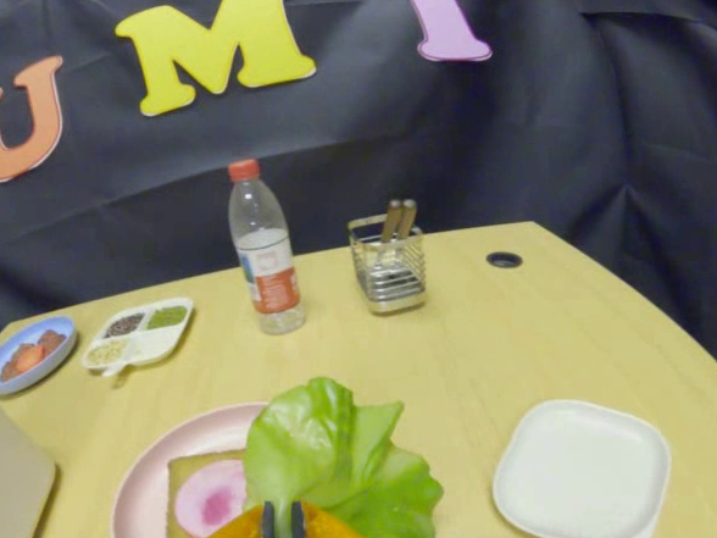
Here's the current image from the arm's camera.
Given the white divided dish near <137, 333> and point <374, 443>, the farther one from the lens is the white divided dish near <137, 333>.
The pink plate near <143, 500> and point <416, 373> are 286 mm apart.
In terms of distance to the camera, between the white square tray near <582, 476> and the leafy greens near <339, 464> the larger belongs to the white square tray.
Comparing how far point <490, 66> and the pink plate near <143, 500> are from the camera, the farther is point <490, 66>.
